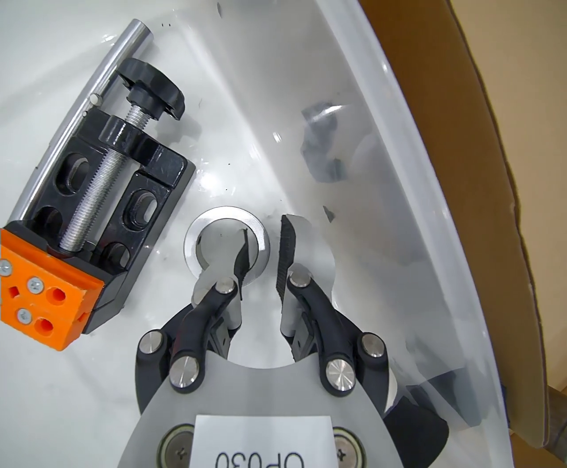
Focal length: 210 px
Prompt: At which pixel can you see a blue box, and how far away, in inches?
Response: No blue box in this image.

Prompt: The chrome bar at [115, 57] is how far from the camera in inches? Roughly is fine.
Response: ~4 inches.

